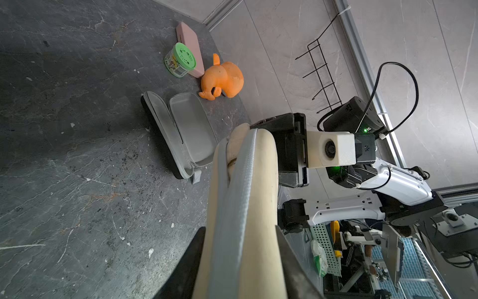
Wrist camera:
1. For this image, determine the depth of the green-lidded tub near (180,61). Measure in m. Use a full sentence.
The depth of the green-lidded tub near (180,61) is 0.426 metres.
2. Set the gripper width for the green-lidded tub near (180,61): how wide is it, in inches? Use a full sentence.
The true width of the green-lidded tub near (180,61) is 3.2 inches.
